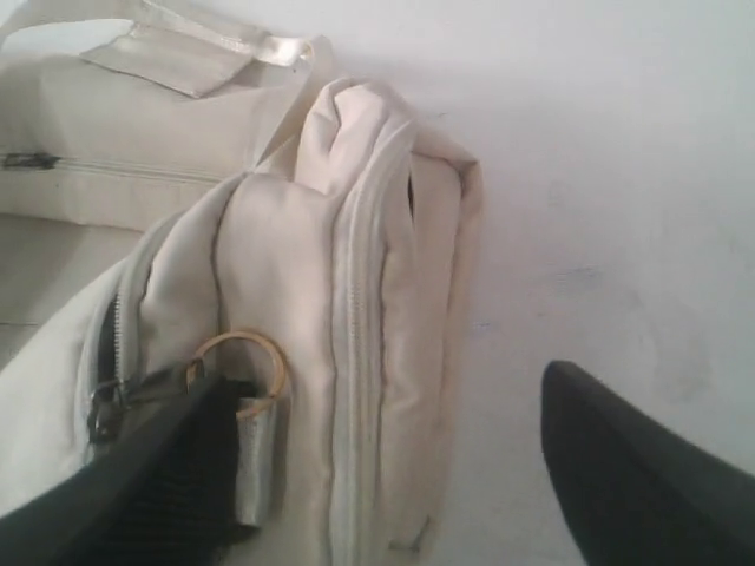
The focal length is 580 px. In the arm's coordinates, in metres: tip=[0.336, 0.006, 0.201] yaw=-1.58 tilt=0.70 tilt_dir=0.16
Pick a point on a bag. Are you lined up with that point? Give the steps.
Bag: at (336, 252)
Spot straight below the gripper: (408, 438)
Offset right in the image ≈ -0.021 m
Offset up in the image ≈ 0.055 m
Image right, in the arm's axes = (cos(yaw), sin(yaw)) = (cos(-1.58), sin(-1.58)) = (-0.009, -1.000)
Image up, in the arm's axes = (-sin(yaw), cos(yaw)) = (1.000, -0.009)
Move = offset right × image right + offset up × image up = -0.021 × (-0.009, -1.000) + 0.055 × (1.000, -0.009) = (0.055, 0.021) m
Target = tip + move = (0.336, 0.006) + (0.055, 0.021) = (0.391, 0.027) m
Length of the move = √(0.055² + 0.021²) = 0.059 m
Lined up (within 0.02 m)? 0.059 ≥ 0.02, so no
